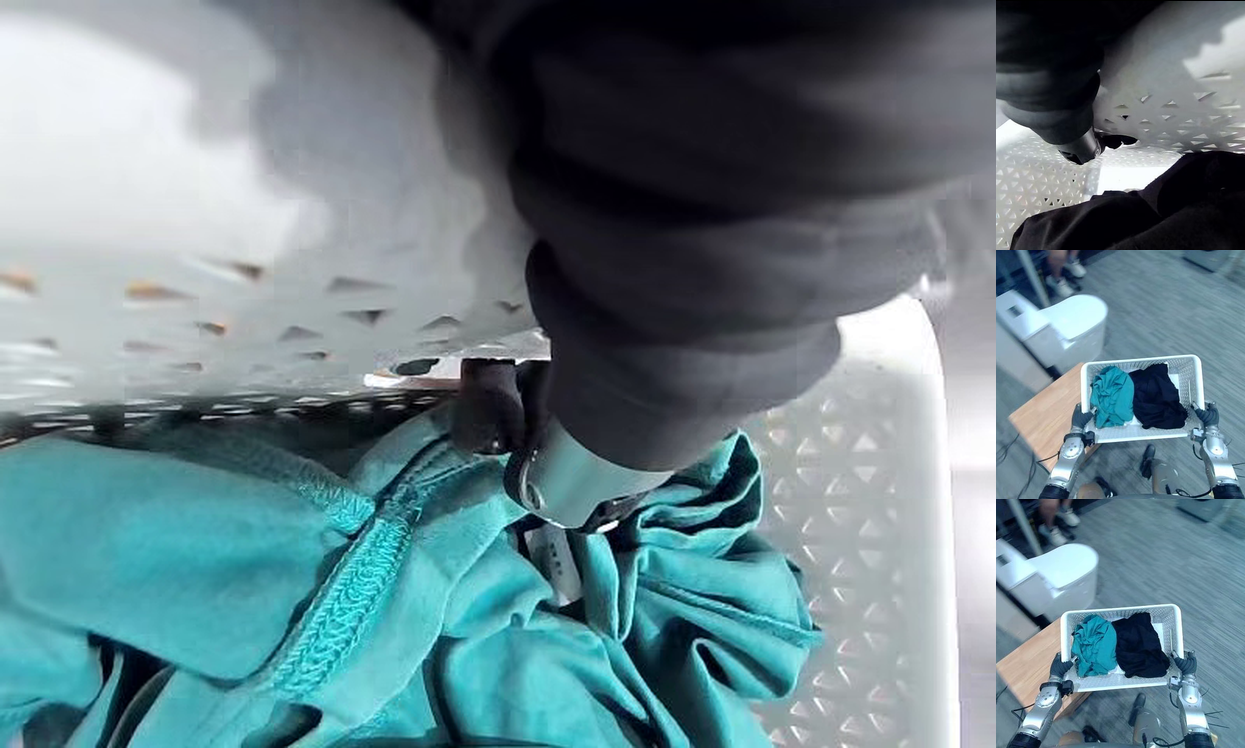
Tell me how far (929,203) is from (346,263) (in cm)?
6.4

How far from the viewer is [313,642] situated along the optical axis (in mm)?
111

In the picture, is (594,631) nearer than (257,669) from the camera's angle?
No

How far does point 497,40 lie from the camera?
0.141 feet

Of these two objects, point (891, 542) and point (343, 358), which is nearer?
point (343, 358)

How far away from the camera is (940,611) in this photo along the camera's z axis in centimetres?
15.6

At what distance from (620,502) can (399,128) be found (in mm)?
74

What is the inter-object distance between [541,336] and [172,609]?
10.5cm

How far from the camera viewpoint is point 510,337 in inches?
3.58

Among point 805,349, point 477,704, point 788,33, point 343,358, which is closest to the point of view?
point 788,33

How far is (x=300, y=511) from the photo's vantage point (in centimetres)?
11.8

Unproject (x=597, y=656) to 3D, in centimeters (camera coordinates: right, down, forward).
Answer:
(2.9, 8.4, 15.0)

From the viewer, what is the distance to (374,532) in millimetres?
123

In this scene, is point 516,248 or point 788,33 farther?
point 516,248

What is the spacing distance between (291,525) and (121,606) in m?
0.039

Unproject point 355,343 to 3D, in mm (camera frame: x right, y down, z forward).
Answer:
(-28, -8, 85)

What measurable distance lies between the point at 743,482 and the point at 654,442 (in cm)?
12.2

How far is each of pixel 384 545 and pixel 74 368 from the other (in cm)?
7.5

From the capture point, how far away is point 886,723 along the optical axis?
16.3cm

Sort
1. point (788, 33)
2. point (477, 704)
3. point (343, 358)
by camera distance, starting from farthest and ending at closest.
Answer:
point (477, 704) > point (343, 358) > point (788, 33)

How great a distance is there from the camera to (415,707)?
13.6cm

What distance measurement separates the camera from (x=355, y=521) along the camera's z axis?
0.122 meters

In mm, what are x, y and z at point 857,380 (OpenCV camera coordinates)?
(124, -3, 166)
